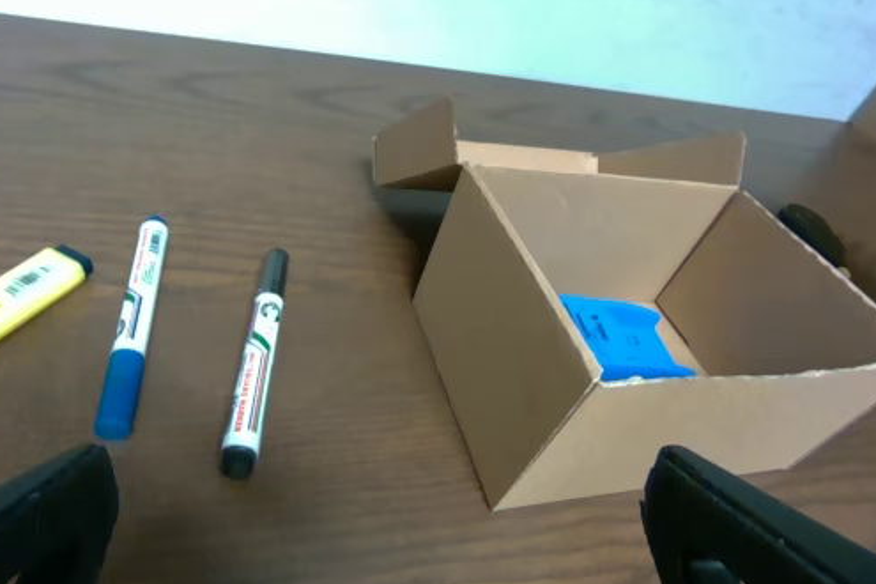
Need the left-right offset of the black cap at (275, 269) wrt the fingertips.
56 millimetres left
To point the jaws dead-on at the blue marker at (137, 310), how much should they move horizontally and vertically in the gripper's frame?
115 millimetres left; 66 millimetres down
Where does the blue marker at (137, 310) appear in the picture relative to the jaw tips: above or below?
Above
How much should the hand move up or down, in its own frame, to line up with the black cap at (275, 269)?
68 millimetres down
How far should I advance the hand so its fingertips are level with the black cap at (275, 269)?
Around 220 millimetres
